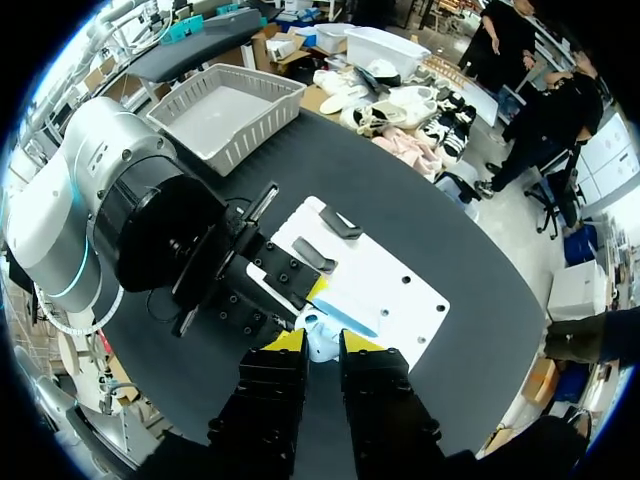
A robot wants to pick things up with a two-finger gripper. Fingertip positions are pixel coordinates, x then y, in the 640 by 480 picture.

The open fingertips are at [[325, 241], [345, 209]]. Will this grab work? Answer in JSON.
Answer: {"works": true}

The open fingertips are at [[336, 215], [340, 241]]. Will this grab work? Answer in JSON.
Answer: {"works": false, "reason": "finger_hits_object"}

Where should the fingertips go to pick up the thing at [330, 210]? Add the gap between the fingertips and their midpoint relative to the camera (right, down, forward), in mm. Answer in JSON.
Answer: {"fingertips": [[329, 238], [346, 218]], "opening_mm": 43, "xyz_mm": [21, -34, 315]}

